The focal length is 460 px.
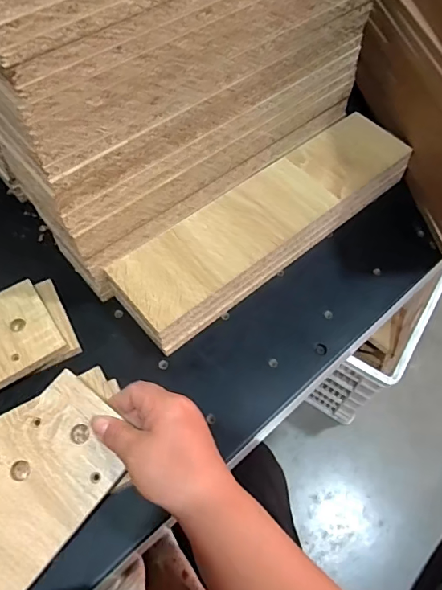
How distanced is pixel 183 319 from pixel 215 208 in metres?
0.133

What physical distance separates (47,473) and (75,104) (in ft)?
0.890

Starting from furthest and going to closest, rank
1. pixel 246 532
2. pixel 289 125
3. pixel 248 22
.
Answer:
pixel 289 125 → pixel 248 22 → pixel 246 532

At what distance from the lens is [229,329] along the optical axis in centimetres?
47.6

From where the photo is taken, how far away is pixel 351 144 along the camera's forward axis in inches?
21.44

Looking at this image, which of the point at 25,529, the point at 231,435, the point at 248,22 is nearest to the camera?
the point at 25,529

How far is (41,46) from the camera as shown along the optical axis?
27.8 centimetres

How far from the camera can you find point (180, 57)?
1.147ft

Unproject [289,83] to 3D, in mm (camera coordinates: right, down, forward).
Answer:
(69, -212, 457)

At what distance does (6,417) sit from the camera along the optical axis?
399 millimetres

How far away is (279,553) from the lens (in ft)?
0.987

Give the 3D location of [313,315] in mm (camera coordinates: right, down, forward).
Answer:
(99, 22, 489)

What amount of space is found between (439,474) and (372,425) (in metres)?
0.207

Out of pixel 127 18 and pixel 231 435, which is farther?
pixel 231 435

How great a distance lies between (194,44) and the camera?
351mm

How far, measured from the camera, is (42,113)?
0.307m

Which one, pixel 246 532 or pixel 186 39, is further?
pixel 186 39

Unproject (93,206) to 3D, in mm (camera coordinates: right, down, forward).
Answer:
(-108, -76, 389)

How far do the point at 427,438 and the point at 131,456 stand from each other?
119.2 cm

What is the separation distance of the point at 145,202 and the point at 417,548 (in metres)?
1.182

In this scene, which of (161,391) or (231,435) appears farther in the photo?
(231,435)

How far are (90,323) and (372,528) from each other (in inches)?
42.22

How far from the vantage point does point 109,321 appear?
1.579ft
